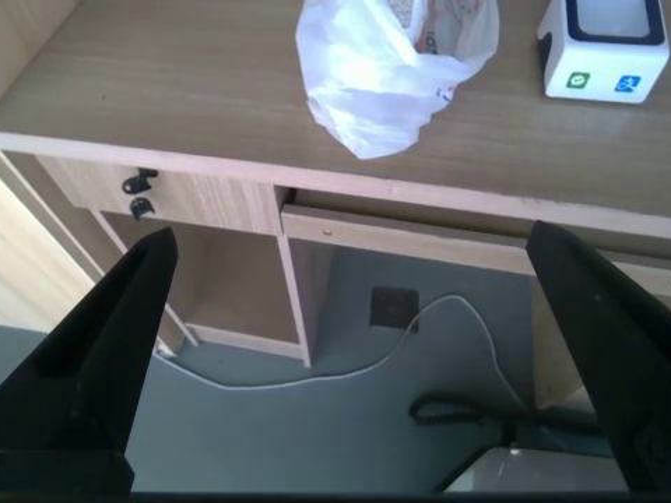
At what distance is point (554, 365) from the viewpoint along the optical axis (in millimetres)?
954

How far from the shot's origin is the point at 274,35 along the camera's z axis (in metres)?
0.550

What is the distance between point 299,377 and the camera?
1047 millimetres

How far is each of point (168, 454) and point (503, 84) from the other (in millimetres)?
949

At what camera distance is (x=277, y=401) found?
1.018 m

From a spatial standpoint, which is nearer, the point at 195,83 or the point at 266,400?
the point at 195,83

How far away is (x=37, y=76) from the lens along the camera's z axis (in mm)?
507

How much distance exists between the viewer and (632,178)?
437 millimetres

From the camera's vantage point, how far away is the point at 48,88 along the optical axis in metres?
0.496

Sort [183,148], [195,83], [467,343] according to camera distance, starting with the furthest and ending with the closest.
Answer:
[467,343] > [195,83] > [183,148]

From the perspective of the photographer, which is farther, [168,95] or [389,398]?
[389,398]

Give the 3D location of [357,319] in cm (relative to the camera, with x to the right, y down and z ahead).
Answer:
(4.9, 16.8, 112.1)

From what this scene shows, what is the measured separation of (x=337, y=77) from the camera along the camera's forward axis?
1.208ft

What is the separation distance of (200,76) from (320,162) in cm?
19.3

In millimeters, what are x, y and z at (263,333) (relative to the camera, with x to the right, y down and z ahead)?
(-159, 178, 972)

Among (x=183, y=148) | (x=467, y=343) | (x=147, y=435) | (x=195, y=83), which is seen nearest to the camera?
(x=183, y=148)

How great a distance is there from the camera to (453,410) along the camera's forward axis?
1.016 metres

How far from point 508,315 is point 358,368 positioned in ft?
1.291

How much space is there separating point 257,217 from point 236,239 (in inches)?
22.22

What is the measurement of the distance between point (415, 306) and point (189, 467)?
0.636 meters

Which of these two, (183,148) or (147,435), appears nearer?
(183,148)

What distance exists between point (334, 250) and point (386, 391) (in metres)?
0.385

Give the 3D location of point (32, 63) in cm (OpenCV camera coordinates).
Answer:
(-36.6, -22.7, 52.0)
